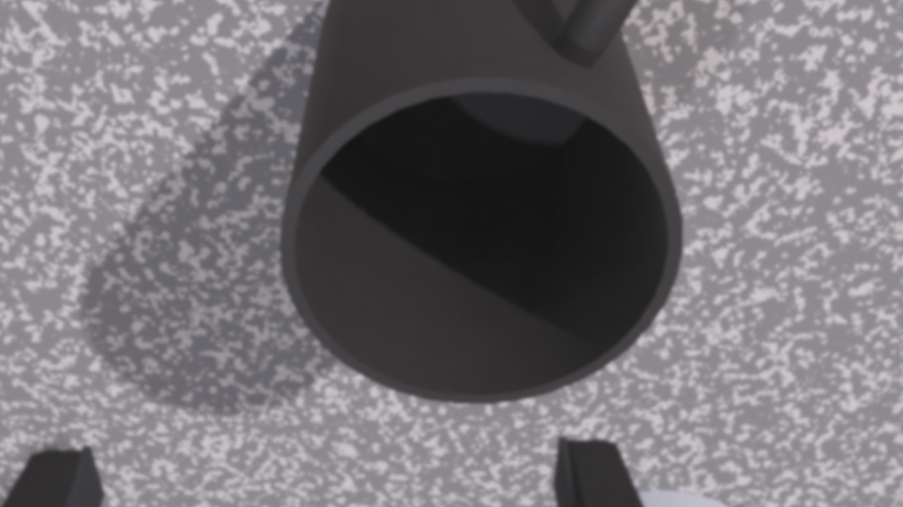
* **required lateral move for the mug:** Right.
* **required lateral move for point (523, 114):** Right.
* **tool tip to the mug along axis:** 6.6 inches.
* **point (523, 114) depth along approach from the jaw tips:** 6.7 inches.
